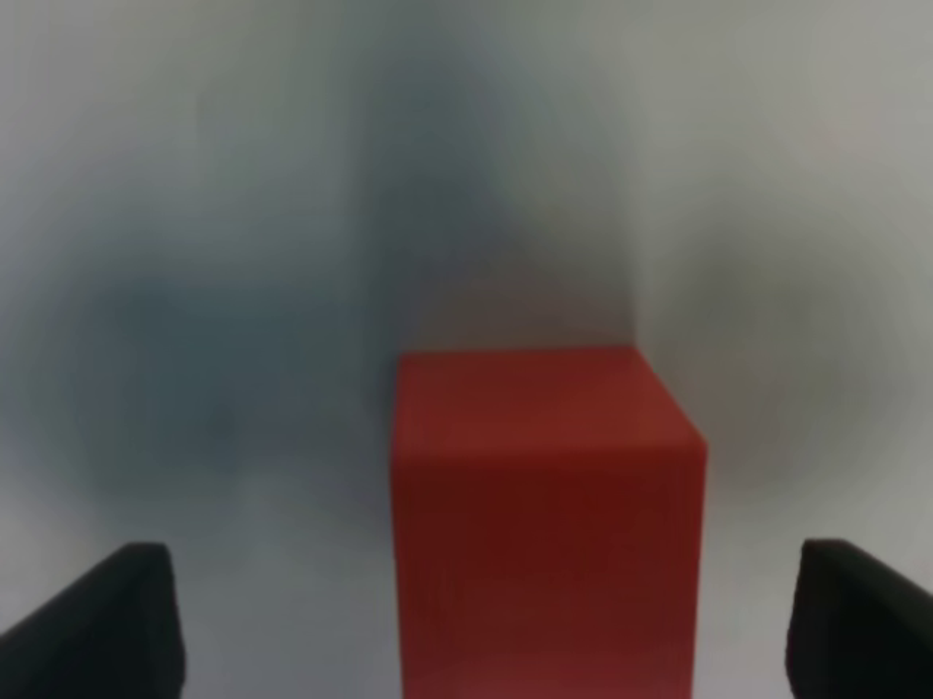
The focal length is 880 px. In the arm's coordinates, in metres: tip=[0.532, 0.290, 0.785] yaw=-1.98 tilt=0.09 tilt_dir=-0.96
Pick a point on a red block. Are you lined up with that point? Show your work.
Red block: at (548, 511)
Spot straight below the gripper: (498, 570)
Error right in the picture ~ 0.006 m
Error up in the picture ~ 0.011 m
Picture right, in the arm's axes = (cos(yaw), sin(yaw)) = (cos(-1.98), sin(-1.98)) = (-0.398, -0.917)
Picture up, in the arm's axes = (-sin(yaw), cos(yaw)) = (0.917, -0.398)
Move = error right * picture right + error up * picture up = 0.006 * (-0.398, -0.917) + 0.011 * (0.917, -0.398) = (0.008, -0.010) m
New position = tip + move = (0.532, 0.290) + (0.008, -0.010) = (0.540, 0.280) m
Distance to move = sqrt(0.008**2 + (-0.010)**2) = 0.013 m
Lined up (within 0.02 m)? 0.013 < 0.02, so yes
